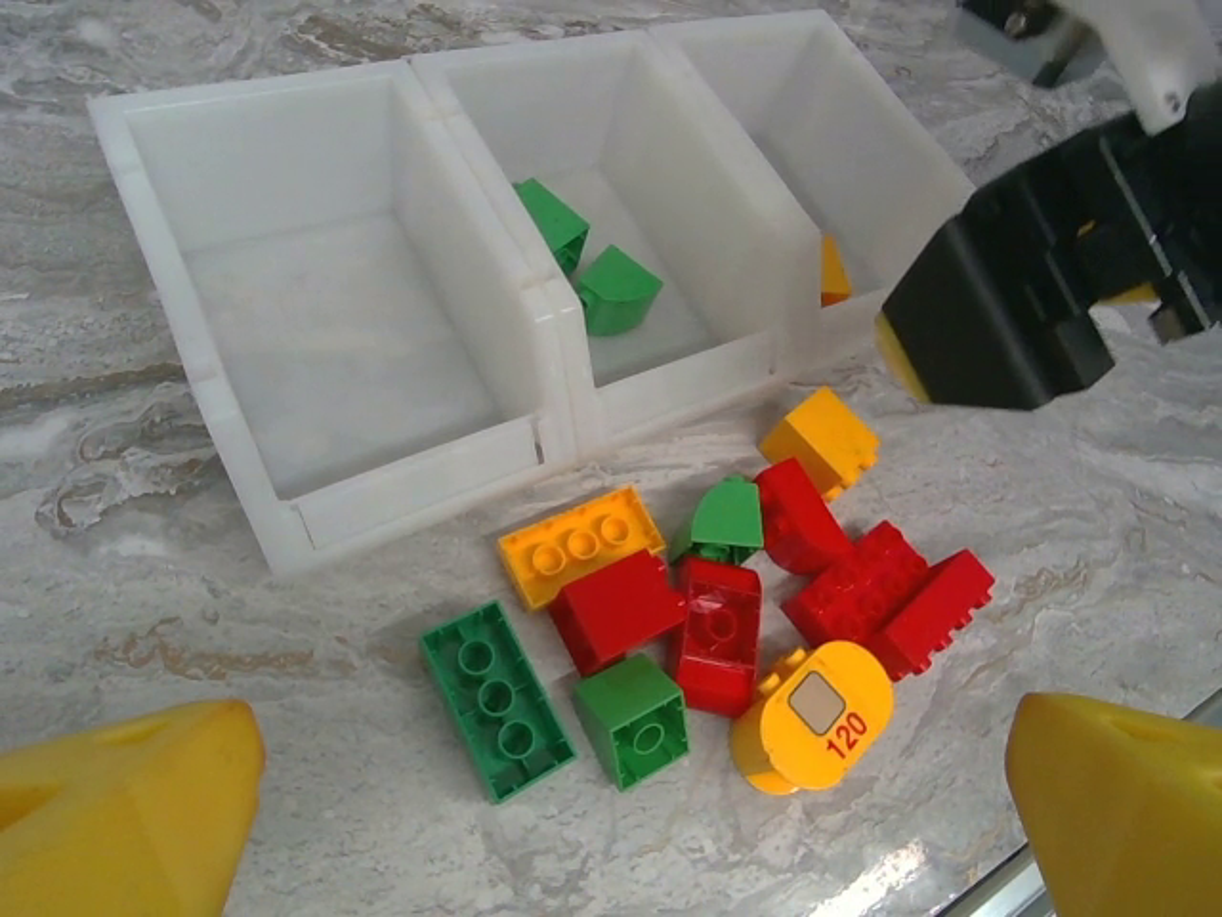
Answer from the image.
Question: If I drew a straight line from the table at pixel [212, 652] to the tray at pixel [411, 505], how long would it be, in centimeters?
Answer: Roughly 9 centimeters.

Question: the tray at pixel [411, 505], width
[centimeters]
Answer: Roughly 18 centimeters.

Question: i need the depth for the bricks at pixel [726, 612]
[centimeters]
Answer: Roughly 30 centimeters.

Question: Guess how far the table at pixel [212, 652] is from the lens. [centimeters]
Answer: Roughly 27 centimeters.

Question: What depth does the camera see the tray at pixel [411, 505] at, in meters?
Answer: Roughly 0.27 meters.

